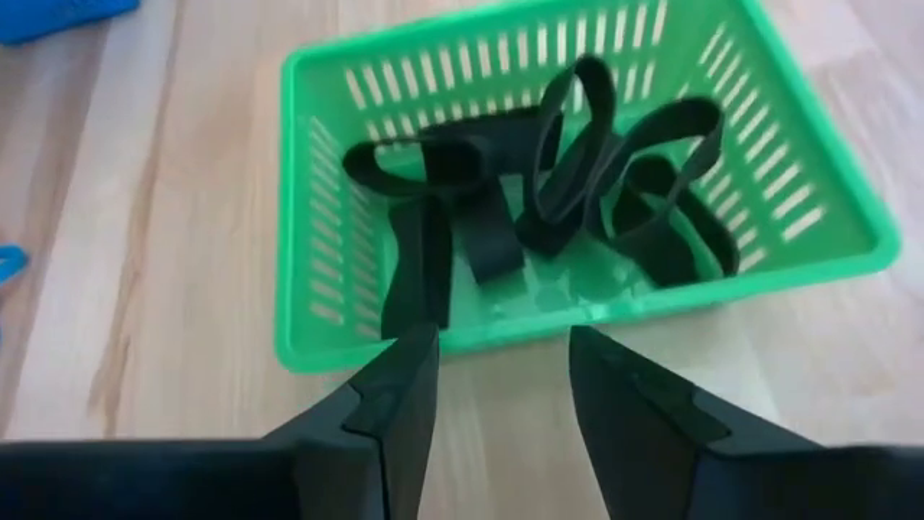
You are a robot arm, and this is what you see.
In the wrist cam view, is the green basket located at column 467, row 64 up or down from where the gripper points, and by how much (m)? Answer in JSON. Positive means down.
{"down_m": -0.06}
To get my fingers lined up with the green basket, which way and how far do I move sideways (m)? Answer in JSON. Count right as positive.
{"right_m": -0.01}
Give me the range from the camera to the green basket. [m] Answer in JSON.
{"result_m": 0.17}
